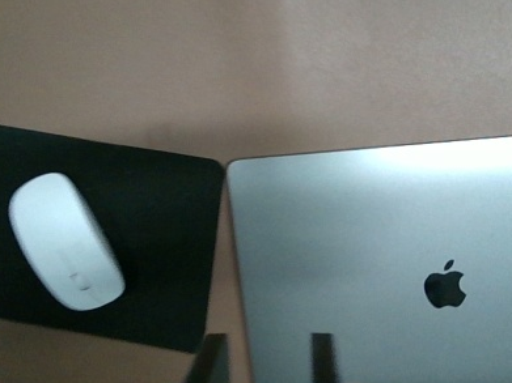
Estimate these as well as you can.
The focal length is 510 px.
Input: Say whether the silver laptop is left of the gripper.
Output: No
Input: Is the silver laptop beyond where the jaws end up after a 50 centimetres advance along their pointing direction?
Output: No
